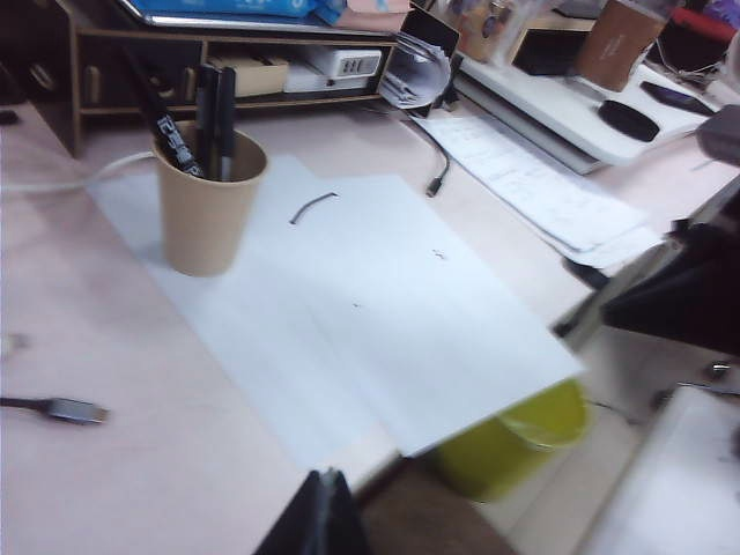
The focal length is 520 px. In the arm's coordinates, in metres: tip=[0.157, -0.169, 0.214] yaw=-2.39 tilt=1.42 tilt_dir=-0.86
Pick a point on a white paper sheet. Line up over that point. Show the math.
White paper sheet: at (383, 300)
Going straight down, the gripper lands: below the picture
Gap right in the picture ≈ 0.069 m
Gap up in the picture ≈ 0.287 m
Picture right, in the arm's axes = (cos(yaw), sin(yaw)) = (cos(-2.39), sin(-2.39)) = (-0.731, -0.683)
Picture up, in the arm's axes = (-sin(yaw), cos(yaw)) = (0.683, -0.731)
Move = gap right * picture right + gap up * picture up = 0.069 * (-0.731, -0.683) + 0.287 * (0.683, -0.731) = (0.146, -0.257) m
New position = tip + move = (0.157, -0.169) + (0.146, -0.257) = (0.303, -0.426) m
Distance to move = sqrt(0.146^2 + (-0.257)^2) = 0.296 m
Lined up already (within 0.02 m)? 0.296 >= 0.02, so no
